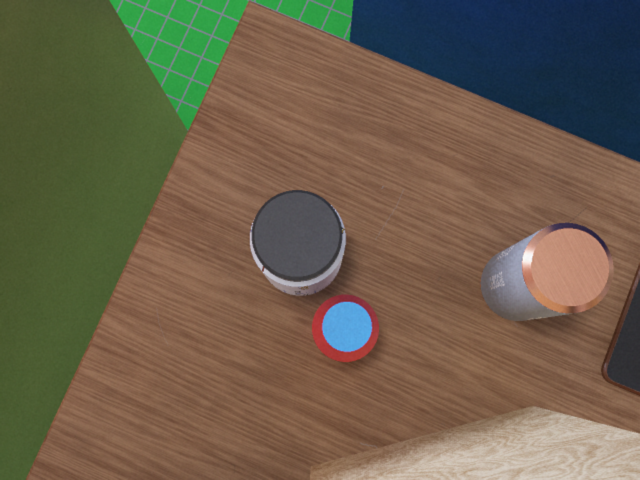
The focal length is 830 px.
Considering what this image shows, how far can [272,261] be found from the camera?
50.0cm

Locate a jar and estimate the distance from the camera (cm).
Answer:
(298,242), 50.1 cm

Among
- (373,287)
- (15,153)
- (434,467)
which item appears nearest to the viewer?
(434,467)

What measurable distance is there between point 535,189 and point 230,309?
0.244 m

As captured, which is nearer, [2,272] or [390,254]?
[390,254]

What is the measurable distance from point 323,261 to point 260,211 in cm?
4.9

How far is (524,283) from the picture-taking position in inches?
18.99

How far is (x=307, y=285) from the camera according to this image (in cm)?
51.8

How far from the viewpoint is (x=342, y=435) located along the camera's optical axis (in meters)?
0.596

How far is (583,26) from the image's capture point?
107.4cm

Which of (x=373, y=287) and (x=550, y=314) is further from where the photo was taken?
(x=373, y=287)

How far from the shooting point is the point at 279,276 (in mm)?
500

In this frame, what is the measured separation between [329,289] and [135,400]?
0.162 metres

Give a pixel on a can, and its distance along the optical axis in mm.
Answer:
(548, 274), 477 mm

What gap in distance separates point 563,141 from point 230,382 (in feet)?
1.004

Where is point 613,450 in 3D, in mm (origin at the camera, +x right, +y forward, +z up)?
(134, 377, -96)

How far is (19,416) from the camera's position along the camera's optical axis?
1098 mm

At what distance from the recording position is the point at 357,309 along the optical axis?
0.505 m

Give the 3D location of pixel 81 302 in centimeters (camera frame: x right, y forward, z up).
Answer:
(-33.2, 115.4, -8.7)
